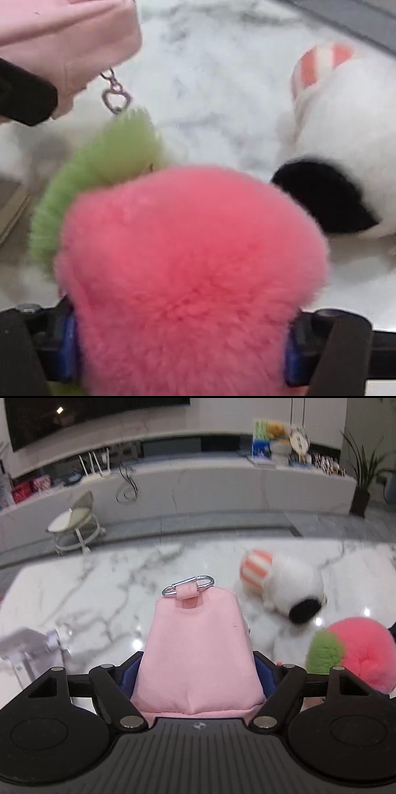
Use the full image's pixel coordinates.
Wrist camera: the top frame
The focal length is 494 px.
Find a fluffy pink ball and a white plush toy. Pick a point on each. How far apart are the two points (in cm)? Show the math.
Fluffy pink ball: pixel (190, 289), depth ≈ 9.3 cm
White plush toy: pixel (374, 151), depth ≈ 20.1 cm
Offset in the image plane ≈ 8.7 cm
Depth offset = 20.1 - 9.3 = 10.8 cm
Straight-line distance = √(offset in the image plane² + depth offset²) = √(8.7² + 10.8²) = 13.9 cm
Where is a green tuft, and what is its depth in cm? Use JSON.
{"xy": [98, 184], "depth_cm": 12.1}
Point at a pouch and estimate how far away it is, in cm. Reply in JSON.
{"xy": [52, 40], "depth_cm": 18.3}
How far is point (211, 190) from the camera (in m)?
0.108
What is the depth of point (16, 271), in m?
0.227
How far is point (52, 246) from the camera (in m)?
0.118
